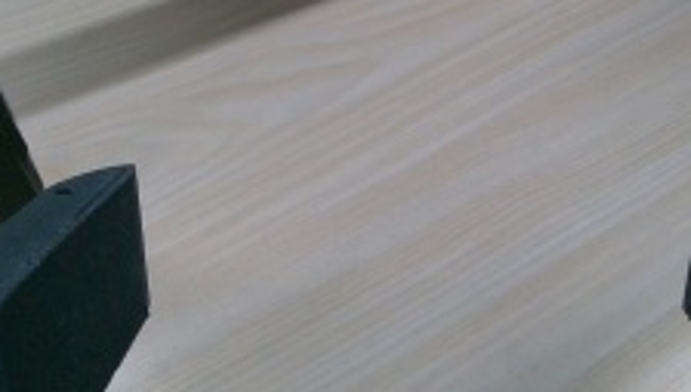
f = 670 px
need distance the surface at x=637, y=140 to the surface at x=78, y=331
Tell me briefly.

They're about 0.226 m apart.

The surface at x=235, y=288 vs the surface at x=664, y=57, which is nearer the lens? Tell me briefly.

That would be the surface at x=235, y=288.

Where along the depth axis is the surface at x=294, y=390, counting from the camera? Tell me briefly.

It's 0.192 m away.

